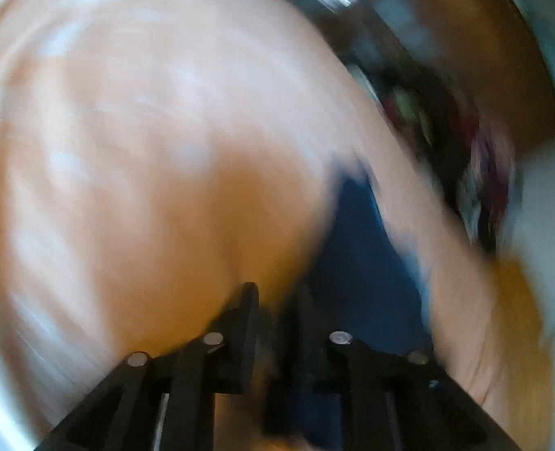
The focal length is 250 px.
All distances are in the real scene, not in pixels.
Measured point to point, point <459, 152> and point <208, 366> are 162.9 cm apart.
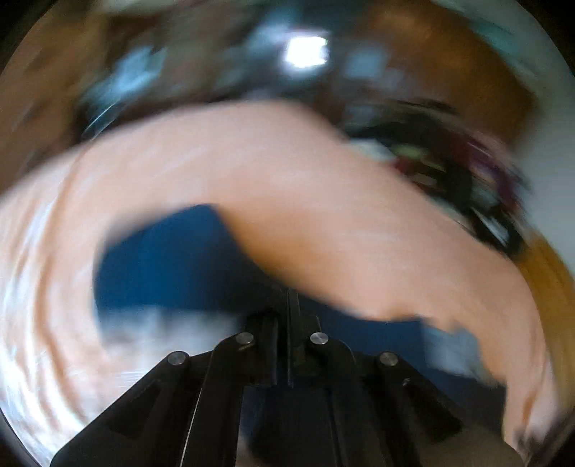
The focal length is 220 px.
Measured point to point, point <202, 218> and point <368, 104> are 177.7 cm apart.
